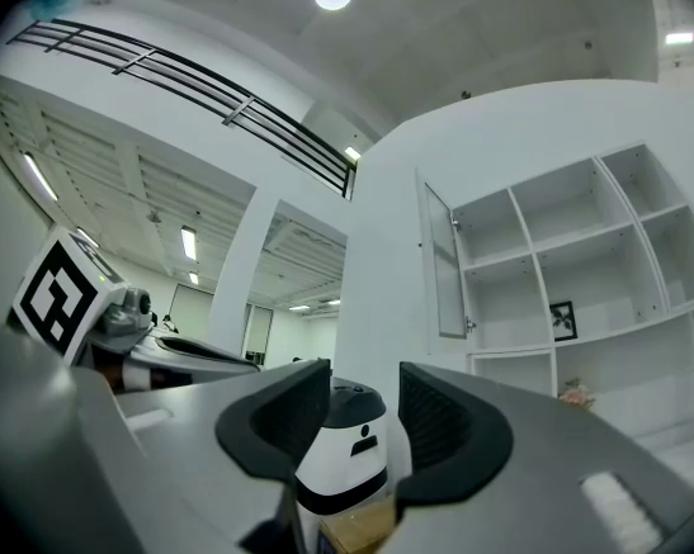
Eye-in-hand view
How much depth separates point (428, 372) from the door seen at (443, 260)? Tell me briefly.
Just about 0.48m.
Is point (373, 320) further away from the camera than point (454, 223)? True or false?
true
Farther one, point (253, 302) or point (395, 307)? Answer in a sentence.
Point (253, 302) is deeper.
